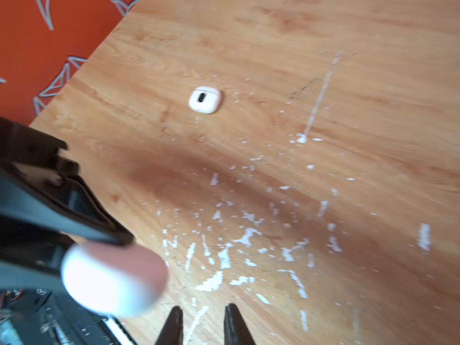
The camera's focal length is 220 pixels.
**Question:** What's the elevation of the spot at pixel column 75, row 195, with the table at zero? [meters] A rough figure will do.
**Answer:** 0.19 m

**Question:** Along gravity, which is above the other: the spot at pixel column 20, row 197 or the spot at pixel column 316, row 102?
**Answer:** The spot at pixel column 20, row 197

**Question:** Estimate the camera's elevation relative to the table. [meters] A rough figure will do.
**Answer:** 0.30 m

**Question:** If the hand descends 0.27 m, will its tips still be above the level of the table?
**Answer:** No

